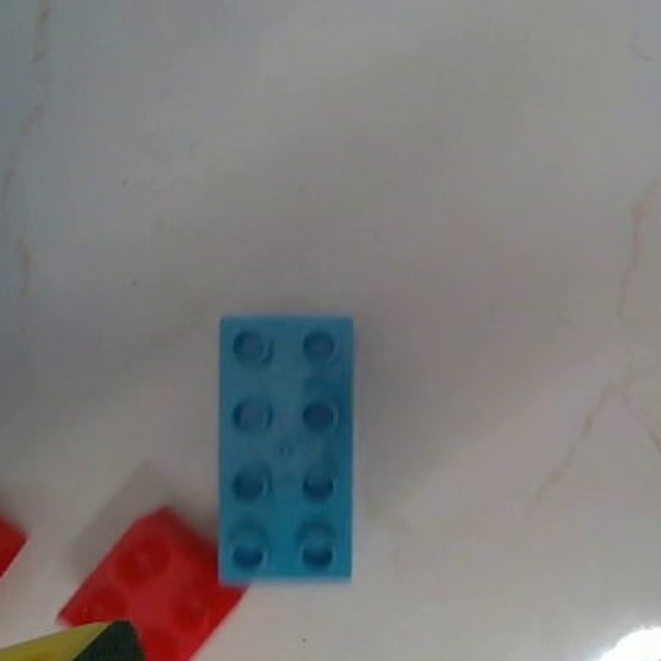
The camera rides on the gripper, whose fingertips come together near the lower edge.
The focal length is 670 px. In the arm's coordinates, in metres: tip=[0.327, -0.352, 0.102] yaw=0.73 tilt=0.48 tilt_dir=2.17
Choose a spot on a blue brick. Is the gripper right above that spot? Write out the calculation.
Blue brick: pixel (286, 449)
Where the gripper would land: (384, 545)
Offset right in the picture ≈ -0.023 m
Offset up in the picture ≈ 0.026 m
Picture right, in the arm's axes = (cos(yaw), sin(yaw)) = (cos(0.73), sin(0.73)) = (0.745, 0.667)
Picture up, in the arm's axes = (-sin(yaw), cos(yaw)) = (-0.667, 0.745)
Move = offset right * picture right + offset up * picture up = -0.023 * (0.745, 0.667) + 0.026 * (-0.667, 0.745) = (-0.034, 0.004) m
Target = tip + move = (0.327, -0.352) + (-0.034, 0.004) = (0.293, -0.348) m
Distance to move = sqrt((-0.034)^2 + 0.004^2) = 0.034 m
Lined up (within 0.02 m)? 0.034 >= 0.02, so no
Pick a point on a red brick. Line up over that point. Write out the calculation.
Red brick: pixel (153, 592)
Where the gripper would land: (384, 545)
Offset right in the picture ≈ -0.055 m
Offset up in the picture ≈ -0.006 m
Picture right, in the arm's axes = (cos(yaw), sin(yaw)) = (cos(0.73), sin(0.73)) = (0.745, 0.667)
Picture up, in the arm's axes = (-sin(yaw), cos(yaw)) = (-0.667, 0.745)
Move = offset right * picture right + offset up * picture up = -0.055 * (0.745, 0.667) + (-0.006) * (-0.667, 0.745) = (-0.037, -0.041) m
Target = tip + move = (0.327, -0.352) + (-0.037, -0.041) = (0.290, -0.393) m
Distance to move = sqrt((-0.037)^2 + (-0.041)^2) = 0.055 m
Lined up to begin with (within 0.02 m)? 0.055 >= 0.02, so no
